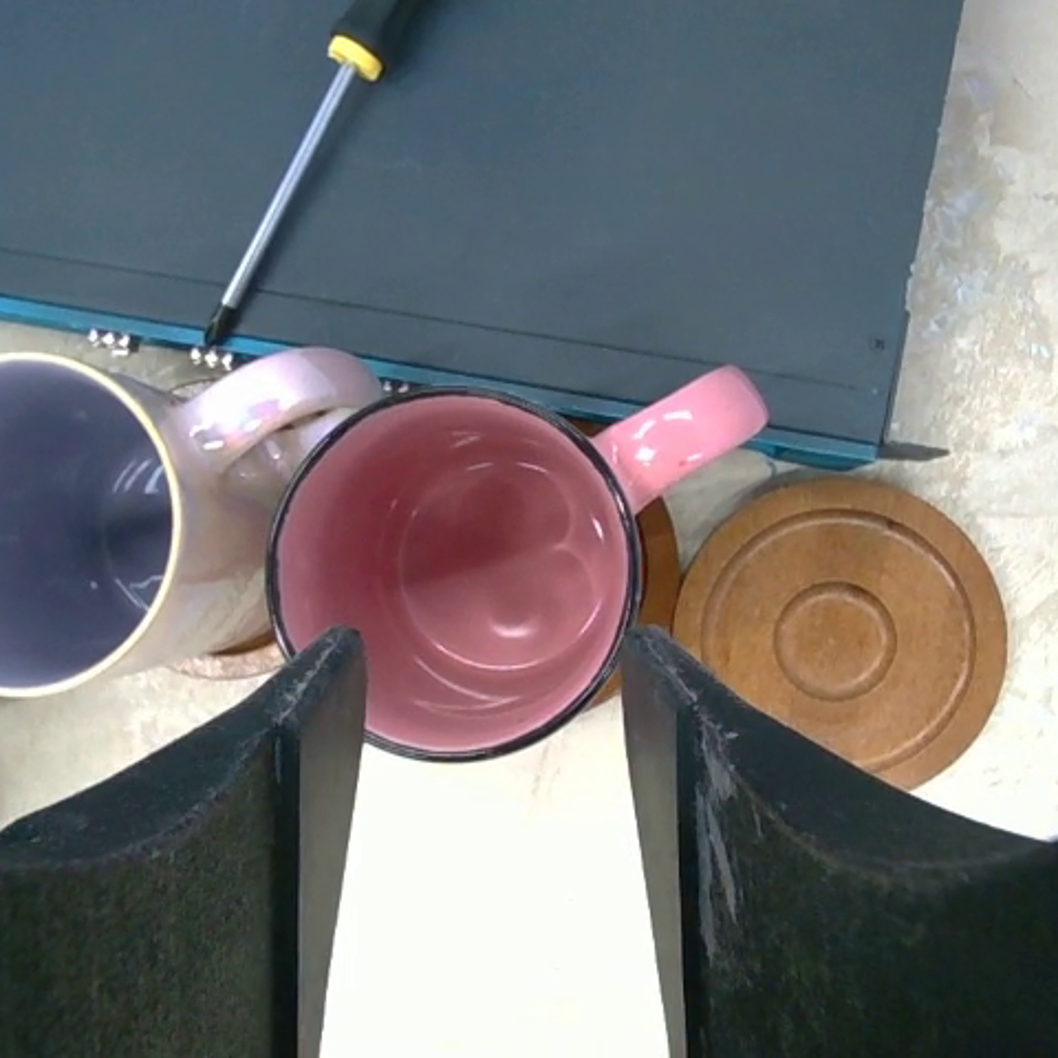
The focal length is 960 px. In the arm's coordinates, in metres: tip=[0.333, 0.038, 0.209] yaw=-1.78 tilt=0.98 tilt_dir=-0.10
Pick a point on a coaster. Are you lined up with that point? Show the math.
Coaster: pixel (838, 616)
Where the gripper would land if lowered vertically: (585, 629)
Error right in the picture ≈ 0.085 m
Error up in the picture ≈ 0.004 m
Picture right, in the arm's axes = (cos(yaw), sin(yaw)) = (cos(-1.78), sin(-1.78)) = (-0.208, -0.978)
Picture up, in the arm's axes = (-sin(yaw), cos(yaw)) = (0.978, -0.208)
Move = error right × picture right + error up × picture up = 0.085 × (-0.208, -0.978) + 0.004 × (0.978, -0.208) = (-0.014, -0.084) m
New position = tip + move = (0.333, 0.038) + (-0.014, -0.084) = (0.319, -0.046) m
Distance to move = √((-0.014)² + (-0.084)²) = 0.085 m
Lined up (within 0.02 m)? 0.085 ≥ 0.02, so no
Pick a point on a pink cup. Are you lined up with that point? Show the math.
Pink cup: pixel (455, 541)
Where the gripper would land if lowered vertically: (585, 629)
Error right in the picture ≈ -0.044 m
Error up in the picture ≈ 0.029 m
Picture right, in the arm's axes = (cos(yaw), sin(yaw)) = (cos(-1.78), sin(-1.78)) = (-0.208, -0.978)
Picture up, in the arm's axes = (-sin(yaw), cos(yaw)) = (0.978, -0.208)
Move = error right × picture right + error up × picture up = -0.044 × (-0.208, -0.978) + 0.029 × (0.978, -0.208) = (0.038, 0.037) m
New position = tip + move = (0.333, 0.038) + (0.038, 0.037) = (0.371, 0.075) m
Distance to move = √(0.038² + 0.037²) = 0.053 m
Lined up (within 0.02 m)? 0.053 ≥ 0.02, so no
